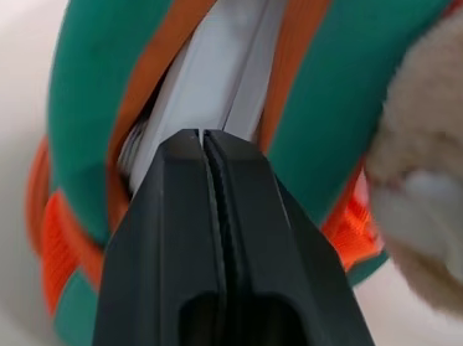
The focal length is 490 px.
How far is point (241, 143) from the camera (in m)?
0.086
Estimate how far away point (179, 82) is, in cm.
10.3
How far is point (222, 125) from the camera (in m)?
0.106
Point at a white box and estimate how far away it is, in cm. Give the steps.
Pixel: (225, 62)
Endpoints: (181, 50), (263, 99)
Apparent size = √((263 − 181)² + (99 − 50)²) = 96 px
Physical size ≈ 2.1 cm
Depth = focal length × physical size / apparent size = 490 × 2.1 / 96 = 10.7 cm
